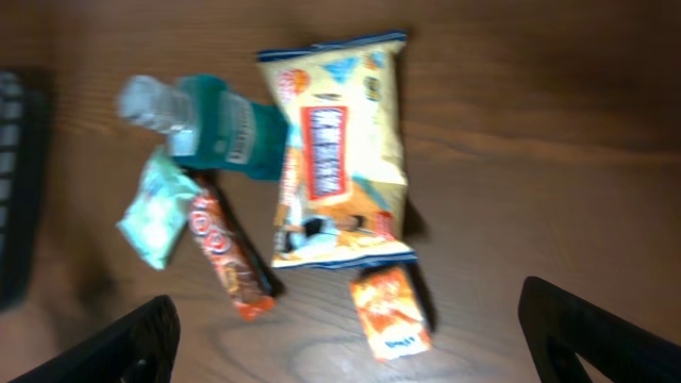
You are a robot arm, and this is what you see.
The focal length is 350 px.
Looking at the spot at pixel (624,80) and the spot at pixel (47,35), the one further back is the spot at pixel (47,35).
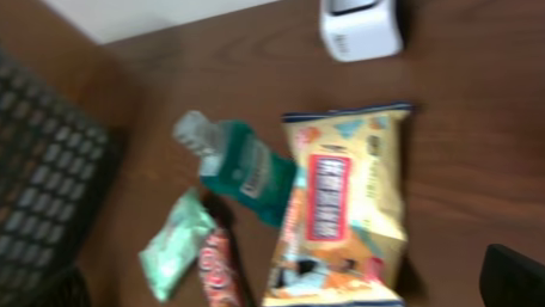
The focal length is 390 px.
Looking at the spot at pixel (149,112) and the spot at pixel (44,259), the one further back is the spot at pixel (149,112).
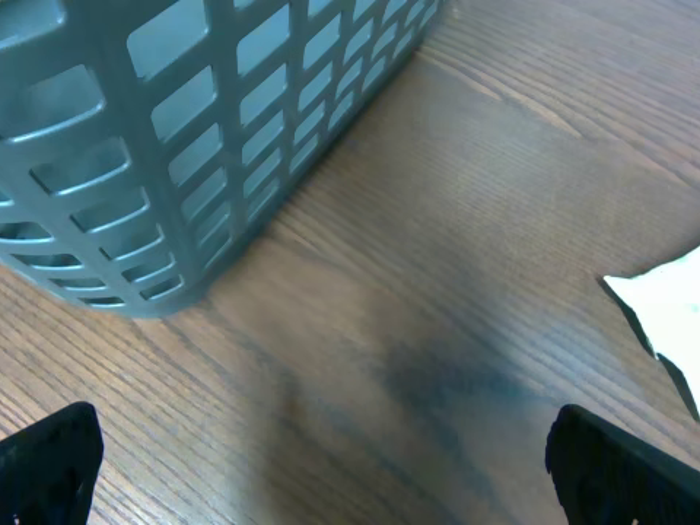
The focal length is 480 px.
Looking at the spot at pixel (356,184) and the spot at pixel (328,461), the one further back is the spot at pixel (356,184).
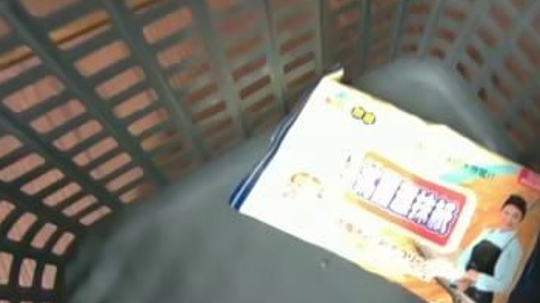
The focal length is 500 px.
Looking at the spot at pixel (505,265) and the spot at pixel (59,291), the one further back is the spot at pixel (59,291).
